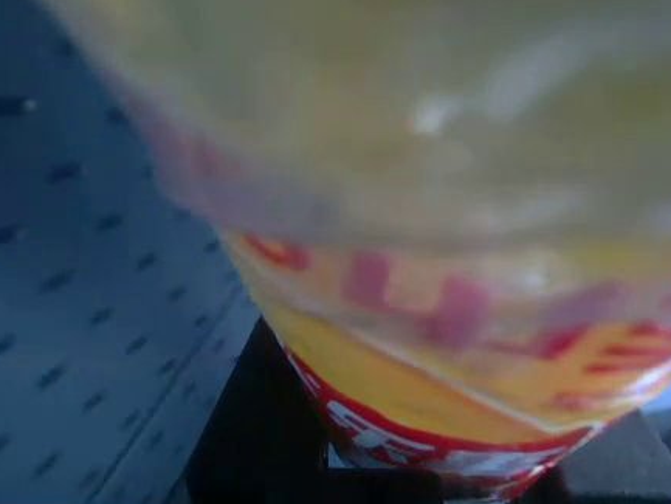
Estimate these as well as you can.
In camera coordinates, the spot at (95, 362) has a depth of 19 centimeters.
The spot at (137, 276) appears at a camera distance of 20 centimeters.
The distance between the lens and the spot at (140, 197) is 19 centimeters.
